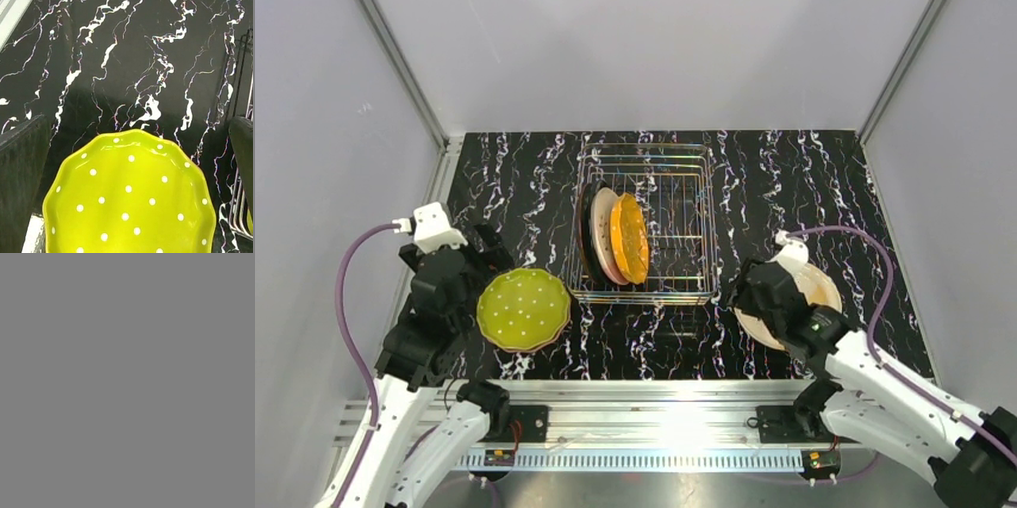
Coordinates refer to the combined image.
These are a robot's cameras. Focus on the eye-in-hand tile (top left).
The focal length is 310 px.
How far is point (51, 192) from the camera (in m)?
0.333
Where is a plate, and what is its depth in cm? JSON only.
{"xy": [127, 213], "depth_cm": 35.7}
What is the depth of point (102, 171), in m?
0.371
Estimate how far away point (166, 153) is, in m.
0.398
